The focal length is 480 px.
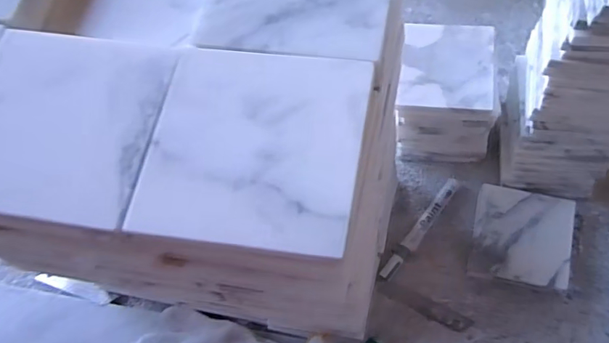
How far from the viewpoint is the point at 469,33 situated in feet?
1.647

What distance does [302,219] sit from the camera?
8.31 inches

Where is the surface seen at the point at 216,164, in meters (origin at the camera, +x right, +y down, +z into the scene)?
(-0.040, -0.003, 0.232)

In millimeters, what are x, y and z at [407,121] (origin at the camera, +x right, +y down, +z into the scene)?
(111, -53, 510)

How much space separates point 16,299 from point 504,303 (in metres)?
0.561

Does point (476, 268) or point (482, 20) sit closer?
point (476, 268)

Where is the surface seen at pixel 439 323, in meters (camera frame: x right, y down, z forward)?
(0.148, 0.166, 0.504)

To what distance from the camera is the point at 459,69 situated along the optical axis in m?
0.487

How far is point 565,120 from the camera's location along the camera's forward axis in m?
0.433

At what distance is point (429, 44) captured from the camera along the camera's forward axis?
505 millimetres

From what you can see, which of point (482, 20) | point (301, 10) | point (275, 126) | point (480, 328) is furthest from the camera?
point (482, 20)

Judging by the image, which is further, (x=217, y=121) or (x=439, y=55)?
(x=439, y=55)

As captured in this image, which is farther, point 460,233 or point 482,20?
point 482,20

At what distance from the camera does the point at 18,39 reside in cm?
29.1

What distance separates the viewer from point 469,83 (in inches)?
18.87

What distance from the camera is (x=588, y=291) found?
0.498 meters

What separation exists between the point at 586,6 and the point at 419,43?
0.691ft

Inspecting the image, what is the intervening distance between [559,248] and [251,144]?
1.321ft

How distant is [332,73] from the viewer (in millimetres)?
241

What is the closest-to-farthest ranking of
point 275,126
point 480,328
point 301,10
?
1. point 275,126
2. point 301,10
3. point 480,328

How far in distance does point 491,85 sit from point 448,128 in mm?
61

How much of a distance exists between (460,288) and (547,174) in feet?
0.530

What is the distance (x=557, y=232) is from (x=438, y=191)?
0.458 ft
